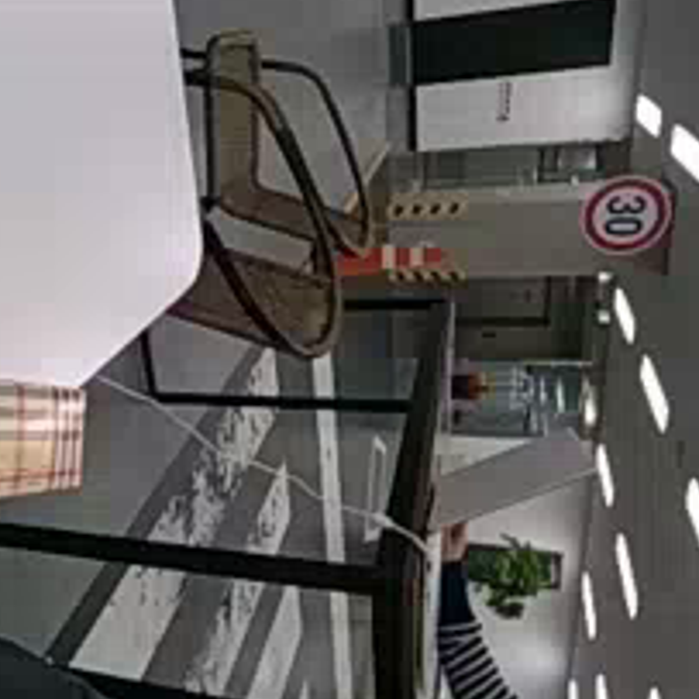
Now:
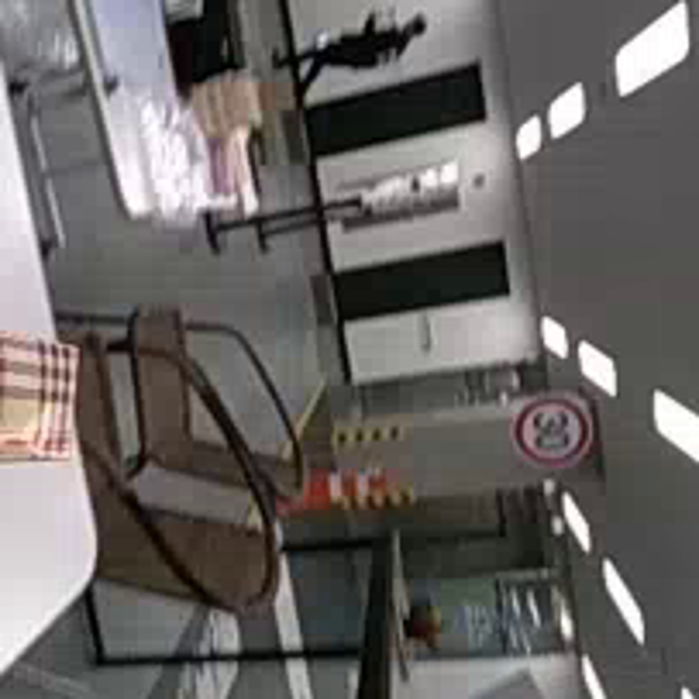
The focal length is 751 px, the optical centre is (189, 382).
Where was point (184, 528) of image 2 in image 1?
[251, 271]
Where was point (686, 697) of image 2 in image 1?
[693, 487]
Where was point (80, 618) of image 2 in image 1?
[137, 355]
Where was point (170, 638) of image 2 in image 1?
[216, 383]
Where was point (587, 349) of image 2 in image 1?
[681, 134]
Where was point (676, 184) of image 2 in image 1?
out of view
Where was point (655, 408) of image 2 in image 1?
out of view
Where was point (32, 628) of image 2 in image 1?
[148, 311]
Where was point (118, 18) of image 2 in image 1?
out of view
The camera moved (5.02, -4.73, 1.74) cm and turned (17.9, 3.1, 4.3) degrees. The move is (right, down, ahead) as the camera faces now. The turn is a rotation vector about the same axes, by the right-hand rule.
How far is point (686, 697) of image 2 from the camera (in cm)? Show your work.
In image 1: (693, 487)
Lens distortion: too large to triangulate
Depth ~ 550.3 cm
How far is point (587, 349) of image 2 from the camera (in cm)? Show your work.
In image 1: (681, 134)
Lens distortion: small
Corrected for the turn = (681, 134) rotated by (-17.9, -3.1, -4.3) degrees = (590, 350)
Disparity in x = 590 - 587 = 3 px, too small to triangulate
Depth ~ 685.3 cm
